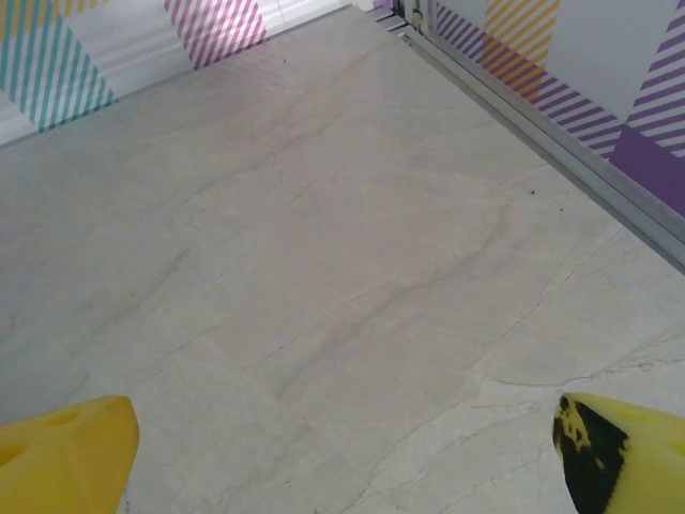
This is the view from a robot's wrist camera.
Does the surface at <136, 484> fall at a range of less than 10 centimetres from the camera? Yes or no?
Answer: No
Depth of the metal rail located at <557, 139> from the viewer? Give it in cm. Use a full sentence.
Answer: The camera depth at the metal rail located at <557, 139> is 31.7 centimetres.
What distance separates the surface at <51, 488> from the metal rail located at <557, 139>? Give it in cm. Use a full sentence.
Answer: The surface at <51, 488> and the metal rail located at <557, 139> sit about 35.2 centimetres from each other.
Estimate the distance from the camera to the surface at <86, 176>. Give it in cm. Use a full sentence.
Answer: In this image, the depth of the surface at <86, 176> is roughly 36.3 centimetres.
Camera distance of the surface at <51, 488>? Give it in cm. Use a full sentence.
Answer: The estimated depth of the surface at <51, 488> from the camera is 6.8 centimetres.
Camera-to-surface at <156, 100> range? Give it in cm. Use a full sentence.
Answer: The surface at <156, 100> has a depth from the camera of 41.8 centimetres.
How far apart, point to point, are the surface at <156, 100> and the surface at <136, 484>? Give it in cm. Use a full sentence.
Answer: The actual distance between the surface at <156, 100> and the surface at <136, 484> is close to 35.5 centimetres.
